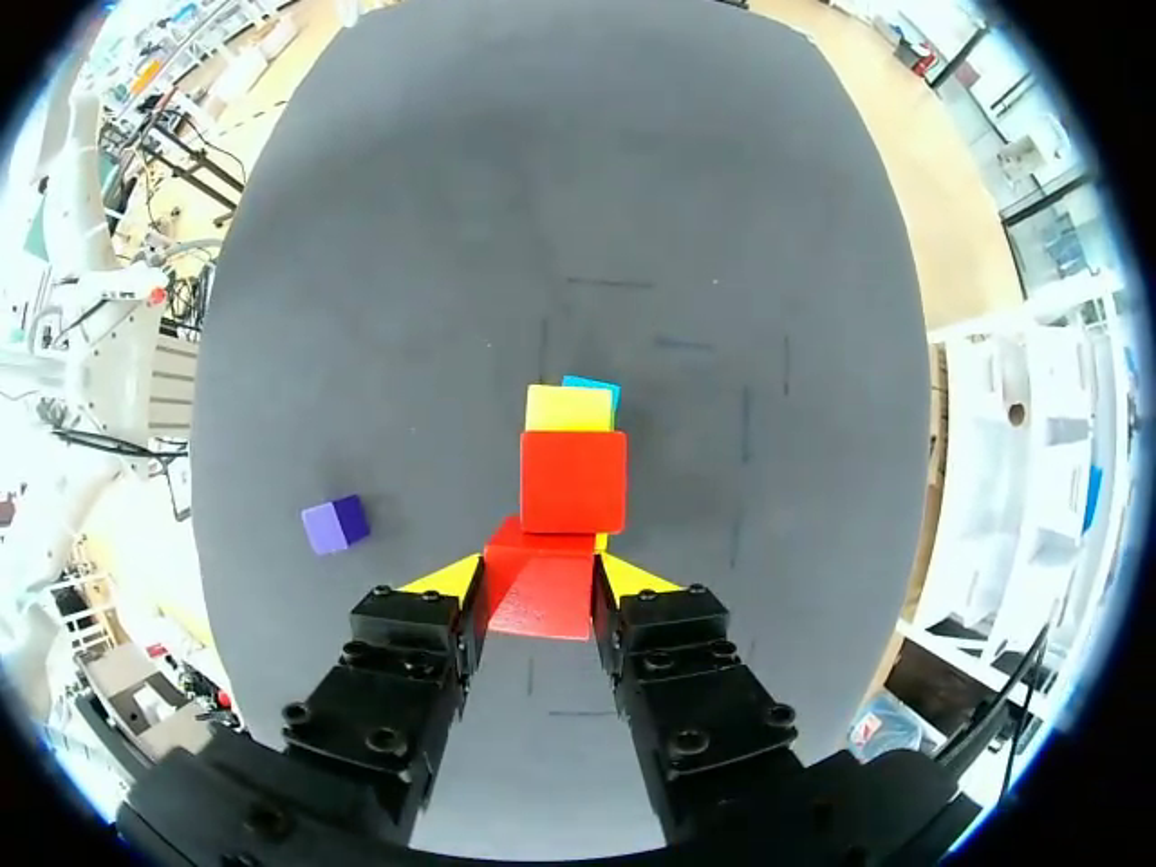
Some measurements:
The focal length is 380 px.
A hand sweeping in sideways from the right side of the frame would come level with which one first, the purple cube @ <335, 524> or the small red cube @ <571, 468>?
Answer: the small red cube
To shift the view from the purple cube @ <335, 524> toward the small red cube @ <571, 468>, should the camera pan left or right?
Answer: right
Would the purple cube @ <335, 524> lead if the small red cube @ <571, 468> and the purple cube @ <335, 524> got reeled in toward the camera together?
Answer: no
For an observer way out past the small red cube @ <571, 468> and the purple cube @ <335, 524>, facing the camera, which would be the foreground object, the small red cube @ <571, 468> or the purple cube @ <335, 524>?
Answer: the purple cube
